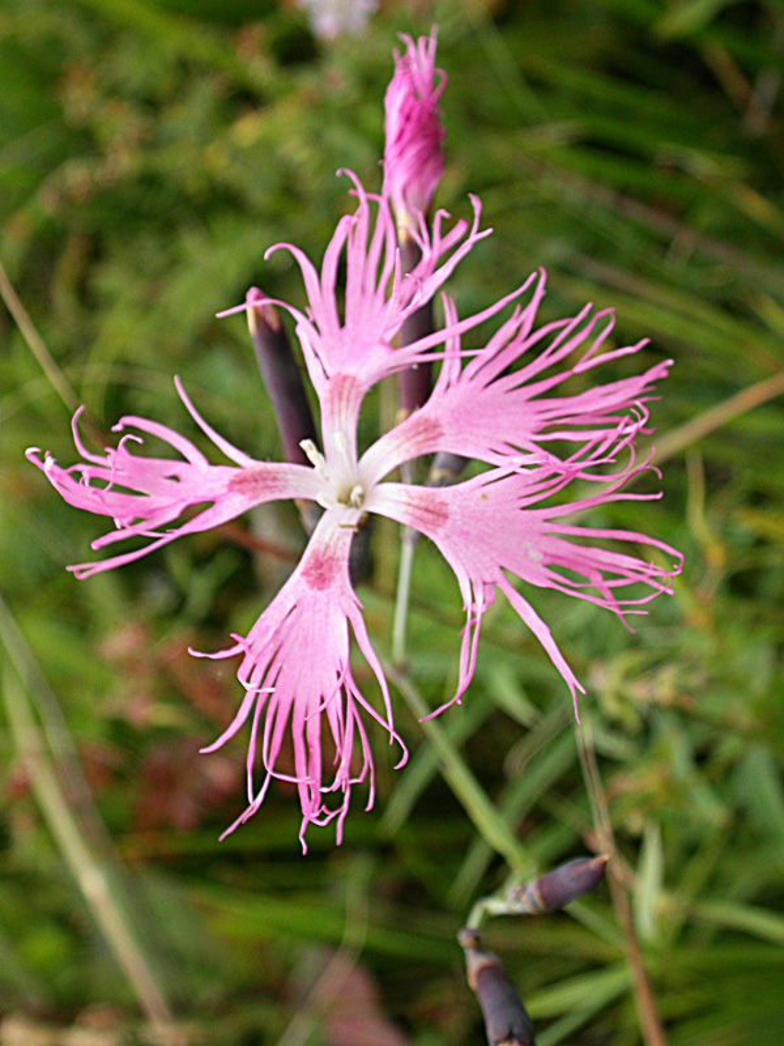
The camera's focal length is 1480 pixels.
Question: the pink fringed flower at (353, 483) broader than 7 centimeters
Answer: No.

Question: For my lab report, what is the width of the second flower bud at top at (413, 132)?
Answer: The second flower bud at top at (413, 132) is approximately 0.4 centimeters in width.

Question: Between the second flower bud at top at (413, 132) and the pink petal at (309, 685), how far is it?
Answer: In the real scene, the pink petal at (309, 685) and the second flower bud at top at (413, 132) are separated by 4.1 centimeters, point to point.

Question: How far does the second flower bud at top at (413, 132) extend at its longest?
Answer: The overall length of the second flower bud at top at (413, 132) works out to 1.4 centimeters.

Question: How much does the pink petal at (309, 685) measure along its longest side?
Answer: The span of the pink petal at (309, 685) along its longest direction is 2.4 centimeters.

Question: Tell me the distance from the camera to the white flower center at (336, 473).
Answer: From the viewpoint of this photo, the white flower center at (336, 473) is 11.4 centimeters away.

